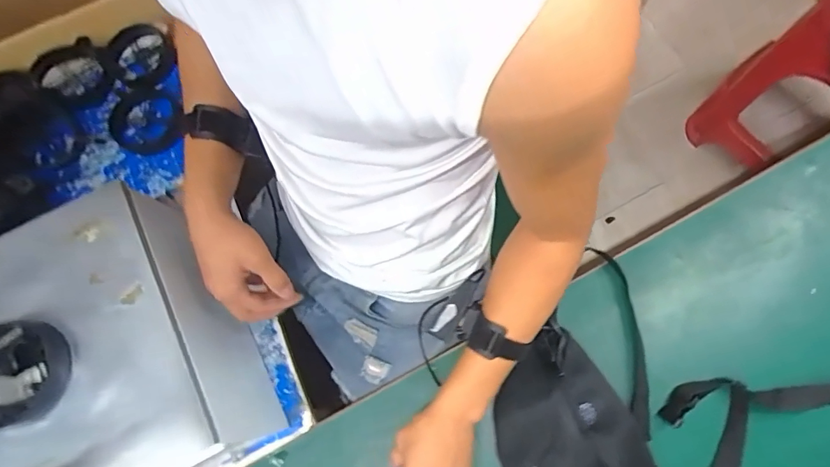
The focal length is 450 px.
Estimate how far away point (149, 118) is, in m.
0.686
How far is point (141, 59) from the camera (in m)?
0.694
